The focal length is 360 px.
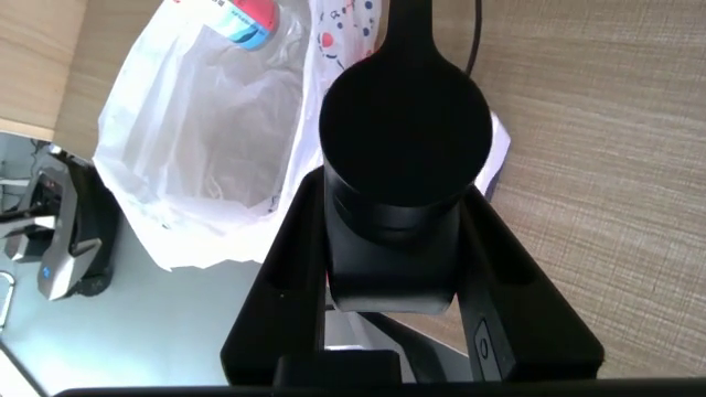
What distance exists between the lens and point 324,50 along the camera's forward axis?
0.30 m

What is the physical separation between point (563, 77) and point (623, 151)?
0.07m

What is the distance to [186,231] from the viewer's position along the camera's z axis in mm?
341

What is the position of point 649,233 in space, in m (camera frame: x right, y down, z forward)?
(0.200, 0.025, 0.239)

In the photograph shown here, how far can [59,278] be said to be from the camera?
5.413 ft

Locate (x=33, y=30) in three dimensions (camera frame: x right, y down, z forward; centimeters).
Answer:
(-51.5, -26.9, 57.8)

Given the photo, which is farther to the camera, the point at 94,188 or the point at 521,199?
the point at 94,188

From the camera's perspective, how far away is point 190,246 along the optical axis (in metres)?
0.34

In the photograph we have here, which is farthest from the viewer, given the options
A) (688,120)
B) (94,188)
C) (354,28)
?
(94,188)

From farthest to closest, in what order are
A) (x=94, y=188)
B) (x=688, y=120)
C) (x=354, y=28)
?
(x=94, y=188)
(x=354, y=28)
(x=688, y=120)

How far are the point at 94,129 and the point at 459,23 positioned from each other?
0.59m

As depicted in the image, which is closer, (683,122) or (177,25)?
(683,122)

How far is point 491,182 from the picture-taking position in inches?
11.43

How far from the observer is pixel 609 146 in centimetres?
25.4

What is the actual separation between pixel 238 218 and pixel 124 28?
43.3 centimetres

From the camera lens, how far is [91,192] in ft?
5.33

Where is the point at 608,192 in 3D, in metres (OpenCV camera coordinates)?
(0.182, -0.003, 0.252)

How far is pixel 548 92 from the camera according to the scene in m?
0.28

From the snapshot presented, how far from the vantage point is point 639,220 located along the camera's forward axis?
24.2cm

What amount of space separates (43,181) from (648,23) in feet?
7.34

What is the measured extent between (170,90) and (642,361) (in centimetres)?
49.8

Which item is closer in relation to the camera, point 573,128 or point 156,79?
point 573,128

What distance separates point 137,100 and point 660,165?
0.47 m
